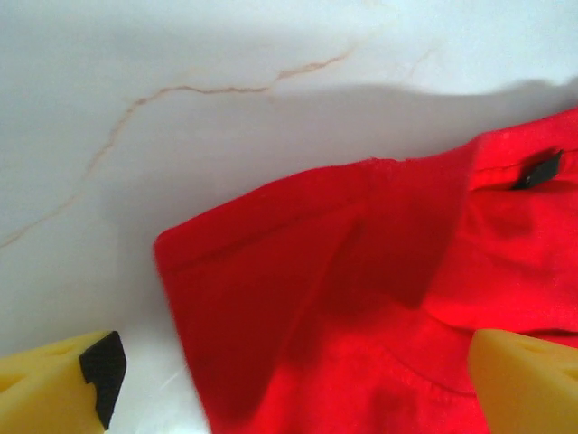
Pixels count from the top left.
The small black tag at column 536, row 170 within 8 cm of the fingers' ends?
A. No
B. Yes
A
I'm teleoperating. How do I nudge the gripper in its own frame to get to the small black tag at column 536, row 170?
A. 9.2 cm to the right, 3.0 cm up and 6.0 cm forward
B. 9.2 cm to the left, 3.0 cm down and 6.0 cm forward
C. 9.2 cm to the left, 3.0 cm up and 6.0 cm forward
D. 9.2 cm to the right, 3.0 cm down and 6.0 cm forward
A
